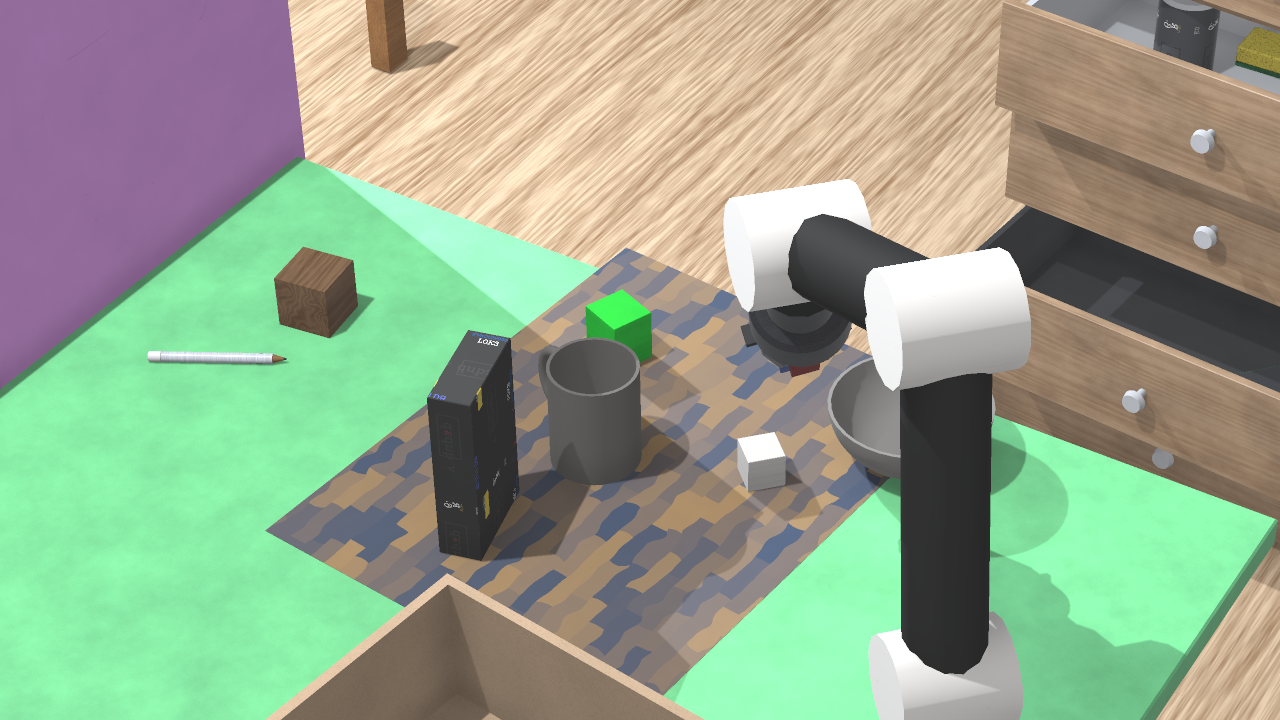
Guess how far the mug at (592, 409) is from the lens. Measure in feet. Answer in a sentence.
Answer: It's roughly 7.6ft from the lens.
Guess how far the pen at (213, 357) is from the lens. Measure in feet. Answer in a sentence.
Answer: It's roughly 8.2ft from the lens.
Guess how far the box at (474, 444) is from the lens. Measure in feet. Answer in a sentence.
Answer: It's roughly 7.2ft from the lens.
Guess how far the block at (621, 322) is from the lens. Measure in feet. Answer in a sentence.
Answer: It's roughly 8.0ft from the lens.
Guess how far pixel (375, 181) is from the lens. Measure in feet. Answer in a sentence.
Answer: It's roughly 13.3ft from the lens.
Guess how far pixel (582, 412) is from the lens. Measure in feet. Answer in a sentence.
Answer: It's roughly 7.6ft from the lens.
